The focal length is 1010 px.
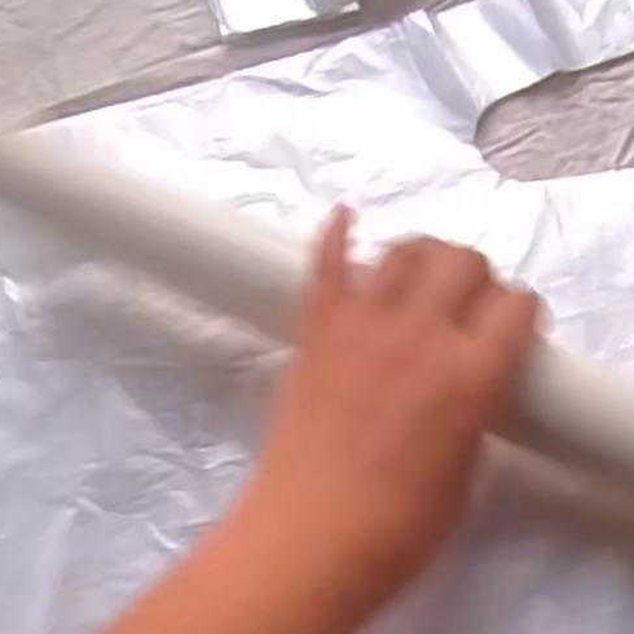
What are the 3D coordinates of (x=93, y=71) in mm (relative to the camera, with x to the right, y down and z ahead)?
(-99, -110, 461)

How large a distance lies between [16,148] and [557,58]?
0.22 meters

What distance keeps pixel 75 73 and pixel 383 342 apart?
228 millimetres

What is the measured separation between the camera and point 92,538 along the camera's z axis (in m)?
0.38

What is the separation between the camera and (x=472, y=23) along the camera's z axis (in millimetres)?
432

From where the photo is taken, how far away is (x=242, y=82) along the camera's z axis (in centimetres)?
44.9

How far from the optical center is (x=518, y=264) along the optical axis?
1.311 ft

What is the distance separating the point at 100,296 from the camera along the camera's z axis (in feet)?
1.37

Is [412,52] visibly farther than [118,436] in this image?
Yes

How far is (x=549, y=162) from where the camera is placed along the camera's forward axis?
0.42m

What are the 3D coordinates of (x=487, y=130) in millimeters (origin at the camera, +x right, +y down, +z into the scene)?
(73, -80, 423)

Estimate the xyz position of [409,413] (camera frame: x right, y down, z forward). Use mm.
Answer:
(28, 28, 302)

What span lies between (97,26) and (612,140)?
23.9 centimetres

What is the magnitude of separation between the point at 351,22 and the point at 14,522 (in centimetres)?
24.9

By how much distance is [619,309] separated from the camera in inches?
15.24

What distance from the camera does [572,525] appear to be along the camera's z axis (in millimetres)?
365

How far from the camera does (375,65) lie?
0.44 m

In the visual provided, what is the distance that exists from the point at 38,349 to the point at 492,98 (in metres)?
0.21

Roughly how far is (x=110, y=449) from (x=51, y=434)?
2.4 cm
